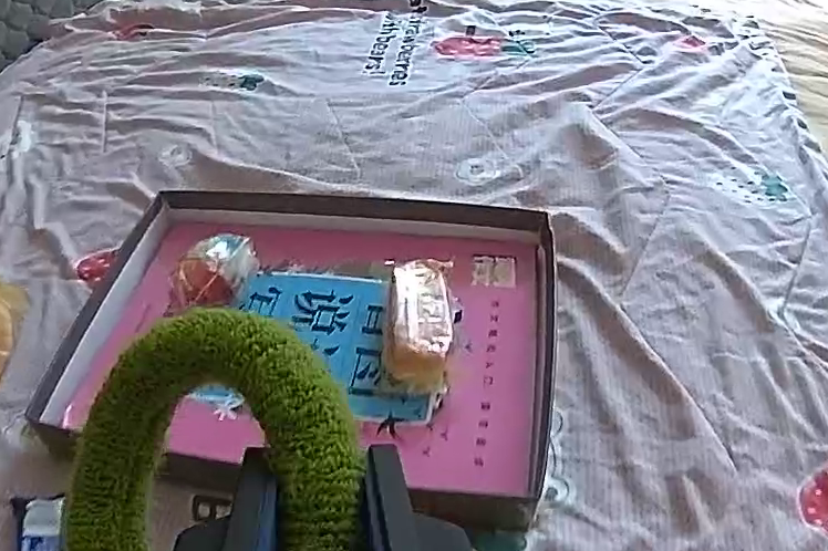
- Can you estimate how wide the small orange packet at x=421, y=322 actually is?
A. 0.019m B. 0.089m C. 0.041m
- C.
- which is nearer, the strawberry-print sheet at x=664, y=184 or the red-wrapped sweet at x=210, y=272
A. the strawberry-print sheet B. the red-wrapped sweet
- B.
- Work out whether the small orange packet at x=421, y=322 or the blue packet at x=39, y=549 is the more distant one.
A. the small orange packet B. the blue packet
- A.
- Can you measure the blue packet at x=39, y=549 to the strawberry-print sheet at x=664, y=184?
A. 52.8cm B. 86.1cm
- A.
